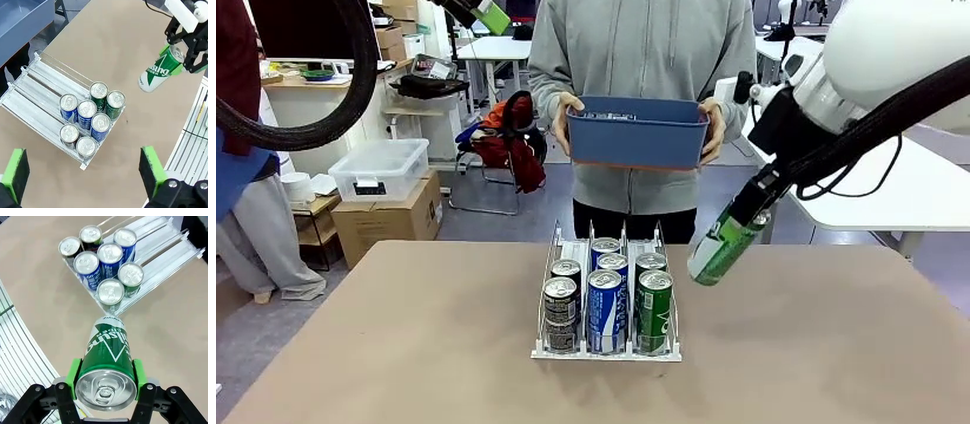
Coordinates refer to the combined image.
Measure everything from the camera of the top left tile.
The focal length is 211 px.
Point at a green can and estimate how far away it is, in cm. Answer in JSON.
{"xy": [159, 69], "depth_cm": 46.2}
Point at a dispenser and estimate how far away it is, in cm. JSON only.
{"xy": [30, 101], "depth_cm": 70.8}
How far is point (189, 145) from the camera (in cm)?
78.8
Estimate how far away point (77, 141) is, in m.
0.564
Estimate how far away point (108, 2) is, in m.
0.933
